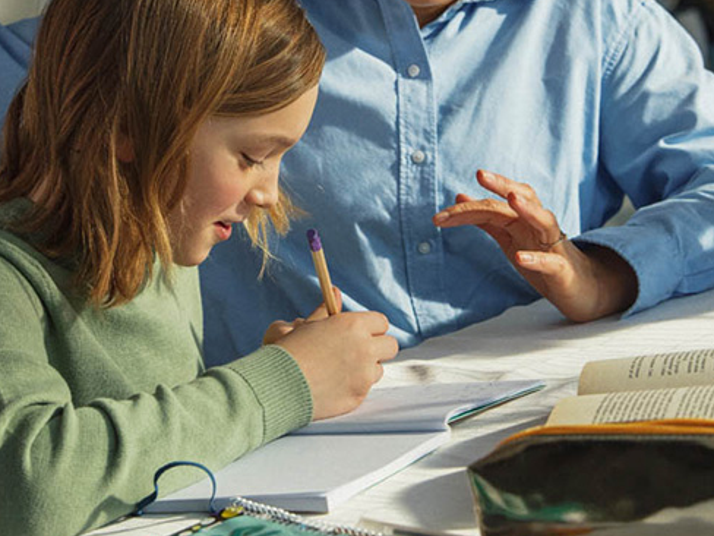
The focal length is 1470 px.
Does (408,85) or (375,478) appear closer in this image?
(375,478)

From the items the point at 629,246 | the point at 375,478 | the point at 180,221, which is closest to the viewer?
the point at 375,478

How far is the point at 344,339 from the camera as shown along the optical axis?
1134 millimetres

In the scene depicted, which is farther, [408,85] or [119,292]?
[408,85]

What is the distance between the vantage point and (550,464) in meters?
0.79

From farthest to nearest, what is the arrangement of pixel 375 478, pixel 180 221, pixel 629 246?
pixel 629 246 > pixel 180 221 > pixel 375 478

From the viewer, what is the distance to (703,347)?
1.23m

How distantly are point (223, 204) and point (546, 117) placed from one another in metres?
0.57

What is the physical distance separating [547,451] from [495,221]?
59 centimetres

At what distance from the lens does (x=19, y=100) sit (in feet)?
3.92

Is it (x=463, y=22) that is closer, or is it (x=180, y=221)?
(x=180, y=221)

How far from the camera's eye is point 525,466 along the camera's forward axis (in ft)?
2.61

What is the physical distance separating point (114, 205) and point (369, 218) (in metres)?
0.50

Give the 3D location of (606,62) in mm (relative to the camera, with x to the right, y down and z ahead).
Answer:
(280, -230, 1635)

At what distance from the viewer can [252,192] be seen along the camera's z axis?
1.17 meters

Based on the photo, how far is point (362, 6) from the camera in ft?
5.25

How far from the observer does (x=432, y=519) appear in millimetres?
889

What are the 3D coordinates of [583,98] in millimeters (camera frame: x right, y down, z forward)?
(250, -187, 1616)

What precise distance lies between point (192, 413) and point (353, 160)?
1.95 feet

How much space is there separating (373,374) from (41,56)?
0.35m

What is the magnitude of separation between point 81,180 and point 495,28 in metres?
0.67

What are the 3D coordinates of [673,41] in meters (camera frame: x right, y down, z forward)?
(0.36, -0.26, 1.65)

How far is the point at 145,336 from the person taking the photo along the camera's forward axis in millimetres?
1166
